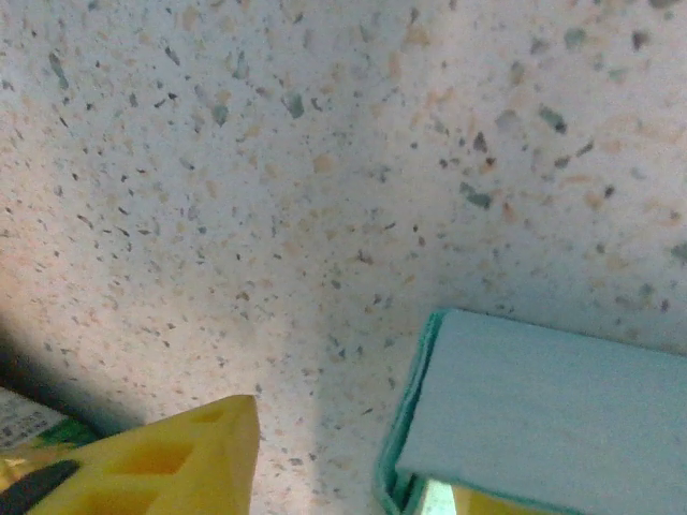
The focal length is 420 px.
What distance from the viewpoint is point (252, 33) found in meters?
0.074

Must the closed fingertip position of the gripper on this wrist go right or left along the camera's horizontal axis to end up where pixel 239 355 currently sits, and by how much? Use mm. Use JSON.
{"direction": "left", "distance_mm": 30}

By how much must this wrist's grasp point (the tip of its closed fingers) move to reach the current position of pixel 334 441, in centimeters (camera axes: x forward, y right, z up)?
(2.2, -0.4, -1.5)

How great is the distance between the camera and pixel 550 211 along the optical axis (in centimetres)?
6.8

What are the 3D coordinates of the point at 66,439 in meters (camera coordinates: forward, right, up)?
(0.157, -0.105, -0.067)

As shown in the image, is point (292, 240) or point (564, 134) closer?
point (564, 134)

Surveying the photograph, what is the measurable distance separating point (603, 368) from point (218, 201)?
0.081 meters

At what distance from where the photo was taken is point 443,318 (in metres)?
0.080

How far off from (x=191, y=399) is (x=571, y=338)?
0.369 feet

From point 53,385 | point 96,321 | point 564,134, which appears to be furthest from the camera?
point 53,385

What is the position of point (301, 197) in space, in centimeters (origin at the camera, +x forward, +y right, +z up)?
(8.5, -0.9, 1.3)

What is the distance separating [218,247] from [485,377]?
6.6cm

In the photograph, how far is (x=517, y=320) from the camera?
0.078 m

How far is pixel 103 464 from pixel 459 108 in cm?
7.8

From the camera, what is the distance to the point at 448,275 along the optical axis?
0.262ft

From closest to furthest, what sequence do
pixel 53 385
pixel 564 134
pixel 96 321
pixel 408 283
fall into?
pixel 564 134, pixel 408 283, pixel 96 321, pixel 53 385

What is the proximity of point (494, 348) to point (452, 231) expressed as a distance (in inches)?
0.85

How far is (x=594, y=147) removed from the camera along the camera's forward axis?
61 mm

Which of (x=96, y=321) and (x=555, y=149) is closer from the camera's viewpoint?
(x=555, y=149)

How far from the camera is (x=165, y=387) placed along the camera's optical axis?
0.137 metres

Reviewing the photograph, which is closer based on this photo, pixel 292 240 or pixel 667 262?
pixel 667 262

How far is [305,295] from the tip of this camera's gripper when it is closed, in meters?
0.029

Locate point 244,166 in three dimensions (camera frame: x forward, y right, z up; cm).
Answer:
(8.7, -2.1, 2.0)

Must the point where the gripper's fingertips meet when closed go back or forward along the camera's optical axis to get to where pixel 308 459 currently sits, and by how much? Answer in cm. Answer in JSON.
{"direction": "forward", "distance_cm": 3.1}

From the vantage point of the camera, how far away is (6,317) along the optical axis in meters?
0.160

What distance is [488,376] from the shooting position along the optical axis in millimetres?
67

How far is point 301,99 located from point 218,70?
0.018 meters
